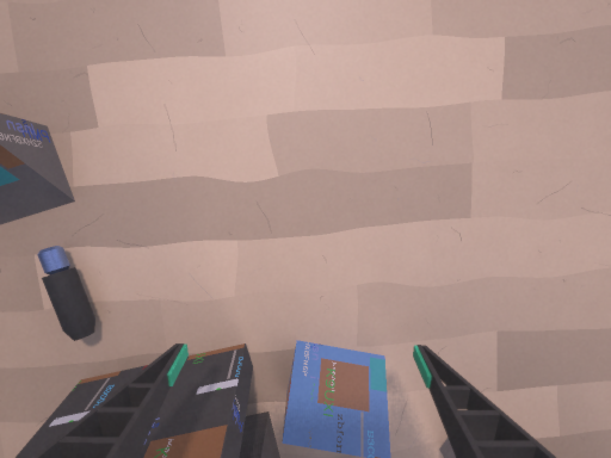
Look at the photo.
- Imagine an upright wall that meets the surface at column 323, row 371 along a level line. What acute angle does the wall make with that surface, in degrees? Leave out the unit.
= 40
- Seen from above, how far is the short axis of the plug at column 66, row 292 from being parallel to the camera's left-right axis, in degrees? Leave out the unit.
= 16
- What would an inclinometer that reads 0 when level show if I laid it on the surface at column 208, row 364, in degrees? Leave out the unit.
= 79
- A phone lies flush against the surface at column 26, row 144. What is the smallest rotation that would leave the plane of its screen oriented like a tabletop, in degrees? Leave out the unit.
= 90
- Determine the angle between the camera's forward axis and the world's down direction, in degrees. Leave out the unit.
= 5
